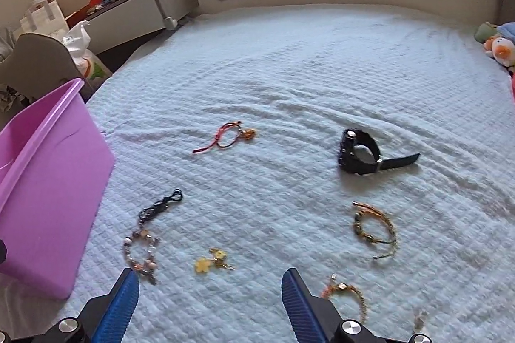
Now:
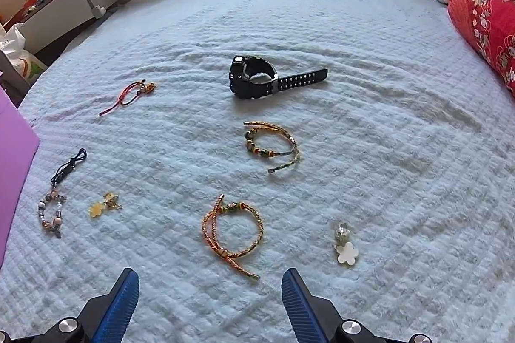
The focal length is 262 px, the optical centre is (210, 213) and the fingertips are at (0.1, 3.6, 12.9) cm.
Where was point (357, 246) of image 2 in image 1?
[428, 330]
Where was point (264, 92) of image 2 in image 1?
[368, 171]
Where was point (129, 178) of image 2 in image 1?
[239, 238]
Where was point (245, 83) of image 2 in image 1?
[356, 161]
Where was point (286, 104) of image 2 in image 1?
[386, 188]
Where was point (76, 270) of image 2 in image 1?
[178, 324]
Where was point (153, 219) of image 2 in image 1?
[268, 287]
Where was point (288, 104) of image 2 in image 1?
[388, 188]
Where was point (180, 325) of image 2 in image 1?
out of view
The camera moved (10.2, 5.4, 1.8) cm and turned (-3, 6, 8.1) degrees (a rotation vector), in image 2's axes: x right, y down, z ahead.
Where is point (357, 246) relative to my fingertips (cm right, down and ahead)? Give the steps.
Same point in image 1: (428, 330)
Lens distortion: too large to triangulate
Estimated depth ~ 19.4 cm
Right of the camera ~ 12.3 cm
Down from the camera ~ 2.8 cm
From the fingertips = (right, down, depth) - fingertips = (12.3, 2.8, 19.4) - (0.1, 3.6, 12.9) = (12.2, -0.8, 6.5) cm
Between the fingers? no
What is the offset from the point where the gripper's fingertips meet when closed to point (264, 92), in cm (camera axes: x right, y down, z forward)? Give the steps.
Same point in image 1: (368, 171)
Lens distortion: too large to triangulate
Estimated depth ~ 30.5 cm
Right of the camera ~ 6.9 cm
Down from the camera ~ -15.5 cm
From the fingertips = (right, down, depth) - fingertips = (6.9, -15.5, 30.5) - (0.1, 3.6, 12.9) = (6.8, -19.1, 17.6) cm
Between the fingers? no
